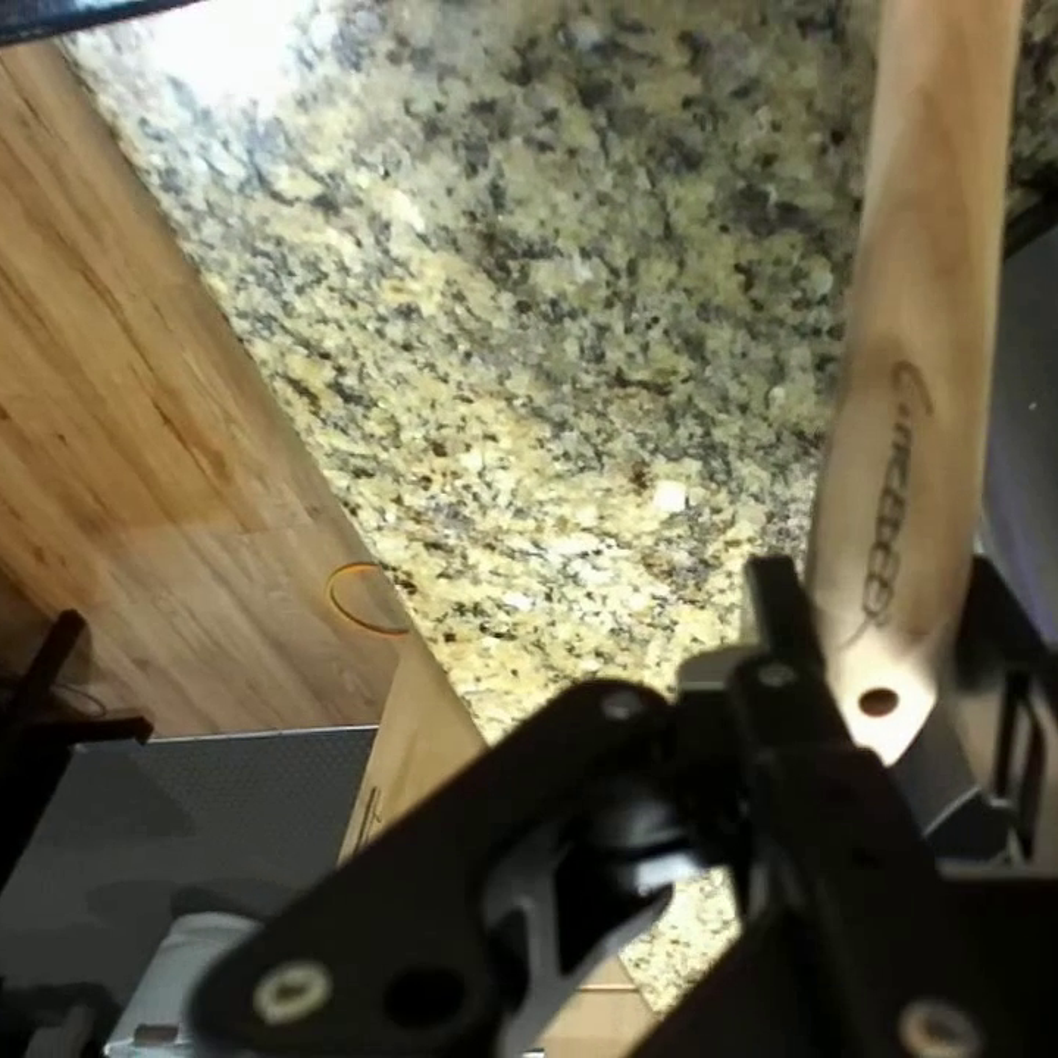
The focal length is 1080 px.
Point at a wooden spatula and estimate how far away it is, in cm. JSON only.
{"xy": [901, 475], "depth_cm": 14.4}
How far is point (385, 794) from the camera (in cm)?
150.2
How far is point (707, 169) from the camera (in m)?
0.306
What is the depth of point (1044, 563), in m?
0.214
